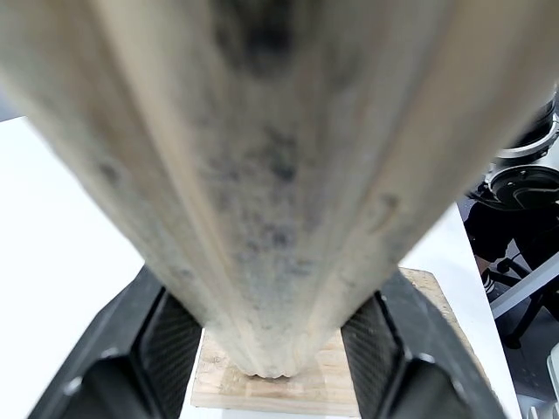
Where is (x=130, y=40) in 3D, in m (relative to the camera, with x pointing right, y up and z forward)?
(-0.016, 0.020, 0.029)

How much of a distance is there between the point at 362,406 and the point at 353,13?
7.9 centimetres

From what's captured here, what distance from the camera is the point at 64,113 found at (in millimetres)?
35

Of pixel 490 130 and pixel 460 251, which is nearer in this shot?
pixel 490 130

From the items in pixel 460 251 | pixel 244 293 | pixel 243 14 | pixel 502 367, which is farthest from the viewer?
pixel 460 251

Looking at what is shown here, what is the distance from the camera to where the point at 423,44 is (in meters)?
0.031

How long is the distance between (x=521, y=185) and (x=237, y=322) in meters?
0.282

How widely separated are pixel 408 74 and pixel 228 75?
0.073 feet

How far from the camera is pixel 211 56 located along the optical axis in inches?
1.15

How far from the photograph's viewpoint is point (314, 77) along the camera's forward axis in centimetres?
3.2

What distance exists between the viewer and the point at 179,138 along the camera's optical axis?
3.6 cm

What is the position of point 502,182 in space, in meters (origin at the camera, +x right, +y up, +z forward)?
(0.200, 0.037, 0.237)

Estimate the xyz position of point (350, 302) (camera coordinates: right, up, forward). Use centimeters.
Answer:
(1.7, -1.9, 6.3)

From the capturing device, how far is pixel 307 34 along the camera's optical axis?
0.095ft

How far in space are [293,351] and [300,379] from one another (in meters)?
0.039

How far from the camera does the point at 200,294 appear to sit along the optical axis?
6.1 cm

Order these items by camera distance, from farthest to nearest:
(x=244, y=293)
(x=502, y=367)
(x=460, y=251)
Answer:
(x=460, y=251) > (x=502, y=367) > (x=244, y=293)

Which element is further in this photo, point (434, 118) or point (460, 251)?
point (460, 251)

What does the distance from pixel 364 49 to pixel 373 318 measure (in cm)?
5.3

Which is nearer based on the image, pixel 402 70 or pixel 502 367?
pixel 402 70

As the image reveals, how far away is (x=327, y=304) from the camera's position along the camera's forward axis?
6.2cm

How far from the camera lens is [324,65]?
0.103ft

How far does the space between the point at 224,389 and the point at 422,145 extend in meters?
0.120
